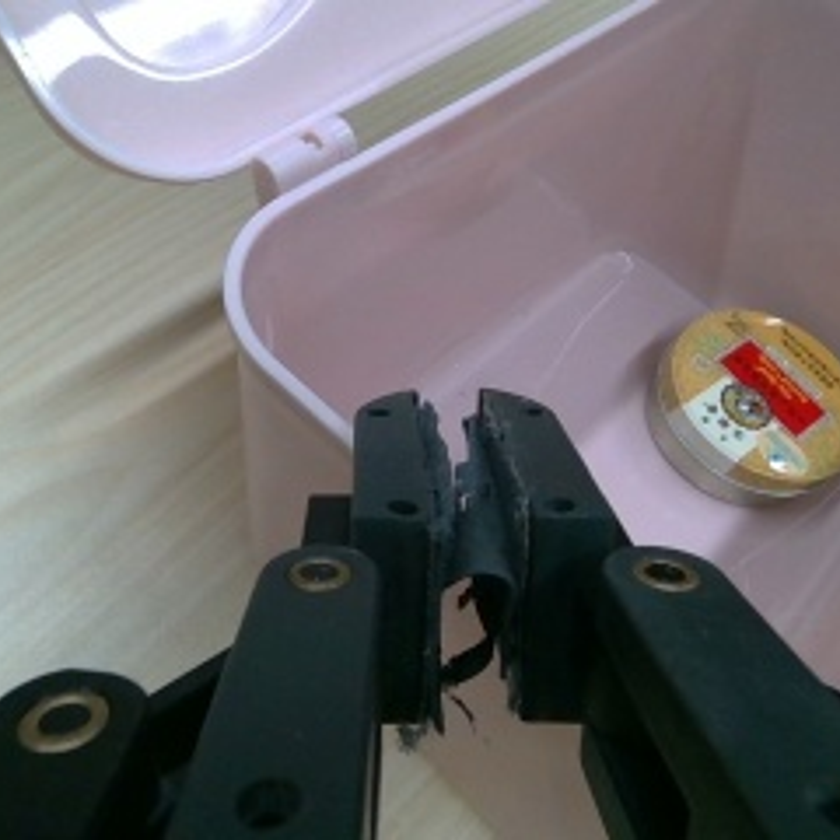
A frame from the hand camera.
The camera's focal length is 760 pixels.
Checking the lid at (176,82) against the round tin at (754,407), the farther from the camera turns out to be the round tin.
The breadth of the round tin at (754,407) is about 6.6 centimetres.
